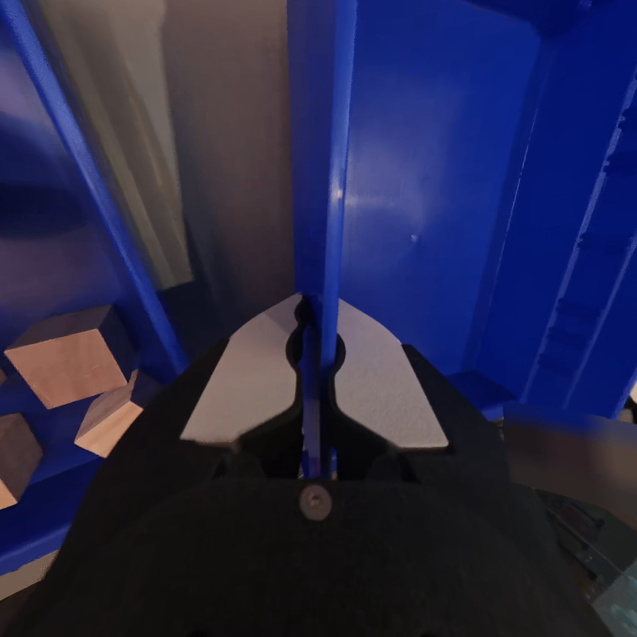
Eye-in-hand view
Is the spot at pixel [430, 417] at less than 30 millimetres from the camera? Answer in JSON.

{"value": false}

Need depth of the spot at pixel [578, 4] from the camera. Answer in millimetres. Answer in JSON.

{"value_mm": 159}

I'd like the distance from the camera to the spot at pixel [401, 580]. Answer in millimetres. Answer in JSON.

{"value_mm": 41}

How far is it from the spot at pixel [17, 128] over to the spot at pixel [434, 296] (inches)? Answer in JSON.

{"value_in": 10.6}

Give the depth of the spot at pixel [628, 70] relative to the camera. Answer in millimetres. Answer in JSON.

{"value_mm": 154}

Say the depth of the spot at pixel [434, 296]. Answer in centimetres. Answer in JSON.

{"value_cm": 22.1}

